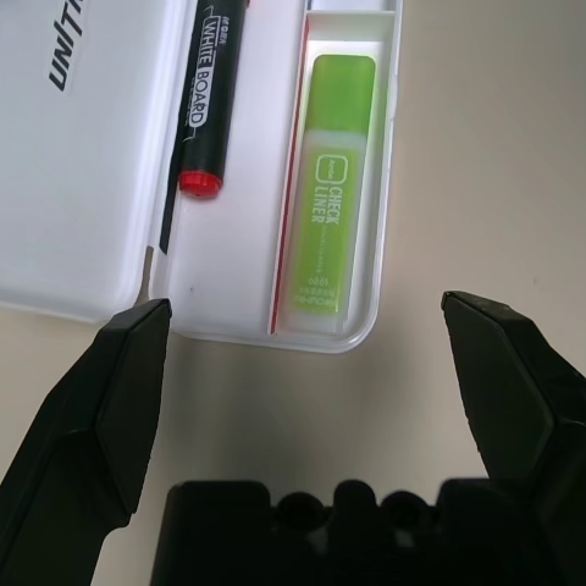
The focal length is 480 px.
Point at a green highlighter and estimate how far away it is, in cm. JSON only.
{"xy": [322, 241], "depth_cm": 17.7}
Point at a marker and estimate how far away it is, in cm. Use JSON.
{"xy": [214, 57], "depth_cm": 19.1}
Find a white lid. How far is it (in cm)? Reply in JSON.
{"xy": [21, 186], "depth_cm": 14.4}
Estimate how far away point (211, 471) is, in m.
0.179
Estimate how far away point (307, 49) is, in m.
0.206
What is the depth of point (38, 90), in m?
0.146
